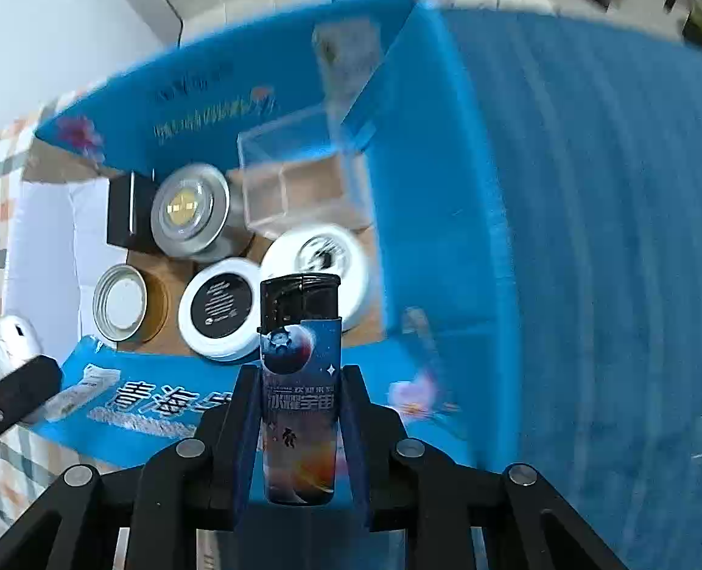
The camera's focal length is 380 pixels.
For the spot at (362, 144) versus the spot at (425, 311), the deeper object is the spot at (362, 144).
The spot at (551, 109) is at a depth of 0.241 m.
When the spot at (58, 486) and the spot at (424, 218) are compared by camera distance, the farther is the spot at (424, 218).
